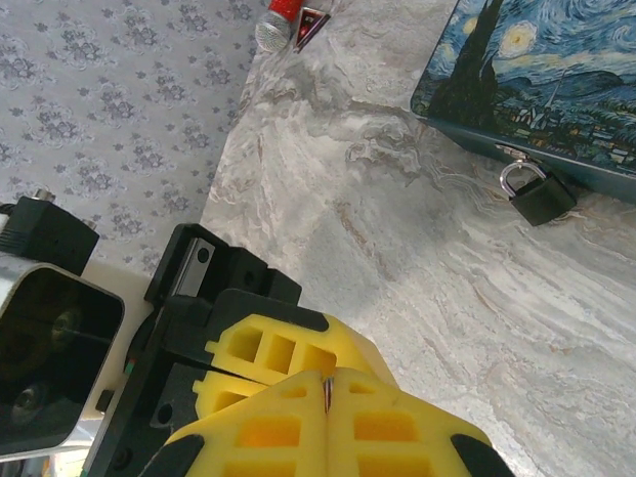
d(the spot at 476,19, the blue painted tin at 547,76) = 74 mm.
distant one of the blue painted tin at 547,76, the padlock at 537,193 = The padlock.
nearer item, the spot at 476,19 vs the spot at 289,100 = The spot at 476,19.
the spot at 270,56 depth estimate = 614 mm.
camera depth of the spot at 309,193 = 477 mm.
